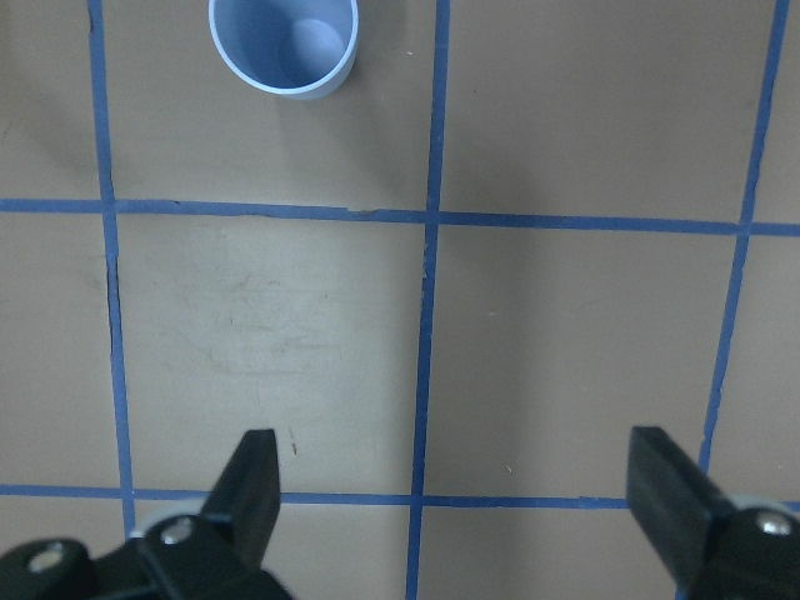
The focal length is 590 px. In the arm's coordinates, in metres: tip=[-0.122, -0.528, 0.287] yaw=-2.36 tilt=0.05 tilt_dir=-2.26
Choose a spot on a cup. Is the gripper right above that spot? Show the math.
Cup: at (284, 43)
Going straight down, the gripper lands at: (415, 272)
Error right in the picture ≈ -0.088 m
Error up in the picture ≈ 0.165 m
Picture right, in the arm's axes = (cos(yaw), sin(yaw)) = (cos(-2.36), sin(-2.36)) = (-0.710, -0.704)
Picture up, in the arm's axes = (-sin(yaw), cos(yaw)) = (0.704, -0.710)
Move = error right × picture right + error up × picture up = -0.088 × (-0.710, -0.704) + 0.165 × (0.704, -0.710) = (0.179, -0.055) m
New position = tip + move = (-0.122, -0.528) + (0.179, -0.055) = (0.057, -0.583) m
Length of the move = √(0.179² + (-0.055)²) = 0.187 m
Lined up (within 0.02 m)? 0.187 ≥ 0.02, so no
